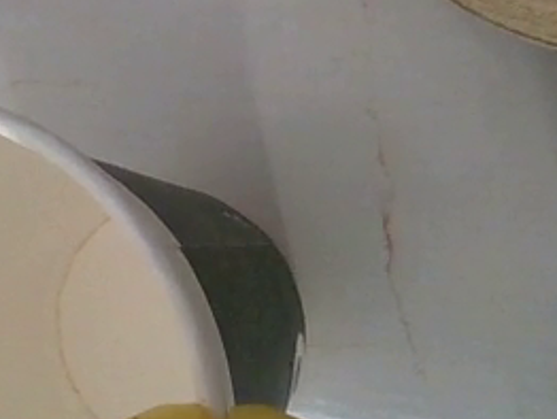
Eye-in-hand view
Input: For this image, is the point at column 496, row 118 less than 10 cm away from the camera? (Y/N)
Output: N.
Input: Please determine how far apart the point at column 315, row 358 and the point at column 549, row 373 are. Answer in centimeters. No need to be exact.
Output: 5 cm.
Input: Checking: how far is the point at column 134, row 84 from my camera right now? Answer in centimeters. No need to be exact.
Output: 20 cm.
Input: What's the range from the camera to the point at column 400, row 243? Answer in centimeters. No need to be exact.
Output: 19 cm.
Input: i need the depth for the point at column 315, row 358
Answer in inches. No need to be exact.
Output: 8 in.
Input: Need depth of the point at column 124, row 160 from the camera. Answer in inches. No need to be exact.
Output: 8 in.
